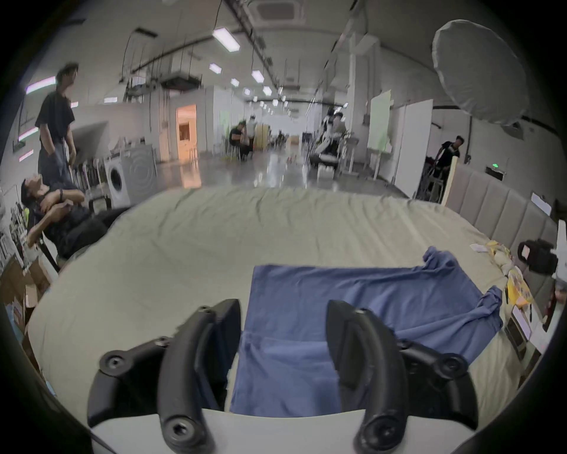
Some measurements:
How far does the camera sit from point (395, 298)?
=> approximately 29.0cm
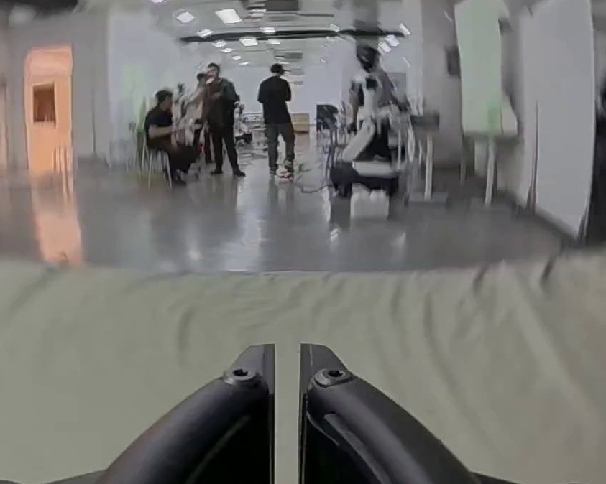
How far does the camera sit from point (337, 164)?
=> approximately 416.5cm
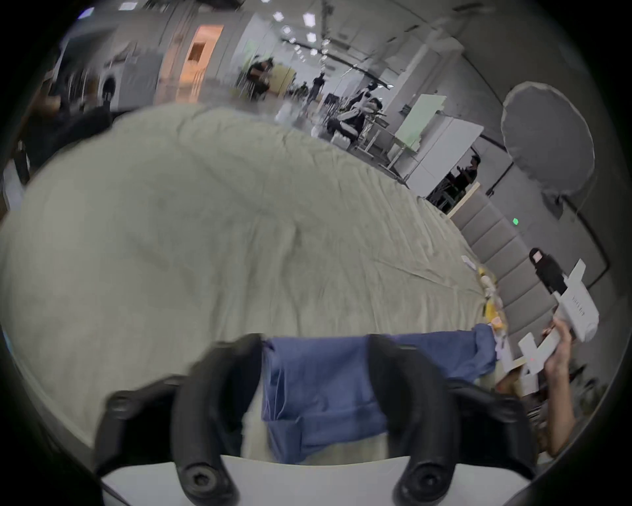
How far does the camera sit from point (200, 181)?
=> approximately 27.2cm
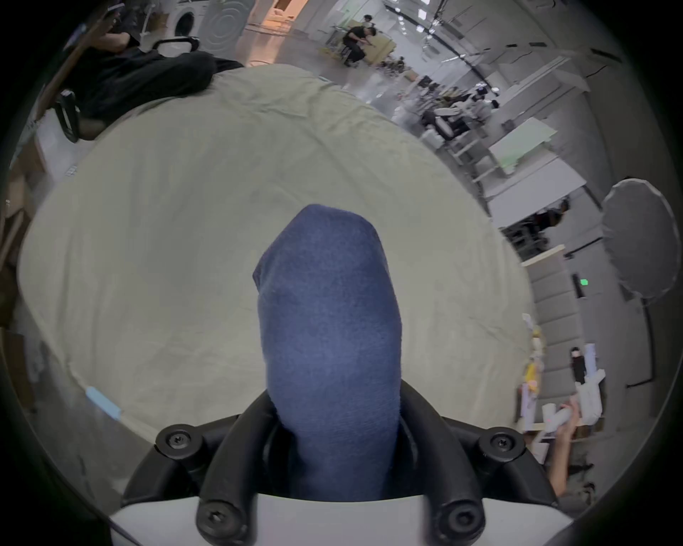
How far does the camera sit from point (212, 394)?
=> approximately 15.9cm
